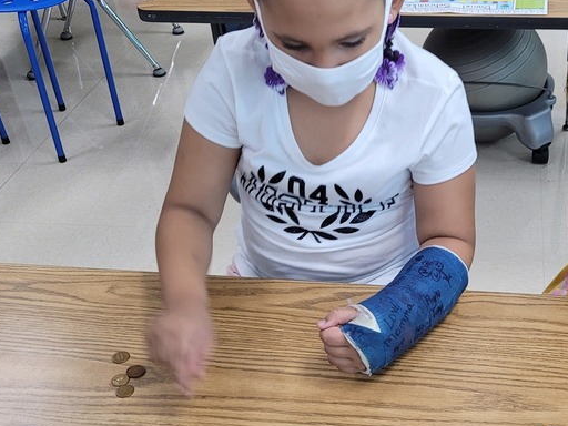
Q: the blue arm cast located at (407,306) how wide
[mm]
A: 58
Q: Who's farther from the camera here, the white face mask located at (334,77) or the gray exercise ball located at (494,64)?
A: gray exercise ball
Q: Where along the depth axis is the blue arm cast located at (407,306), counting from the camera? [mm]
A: 922
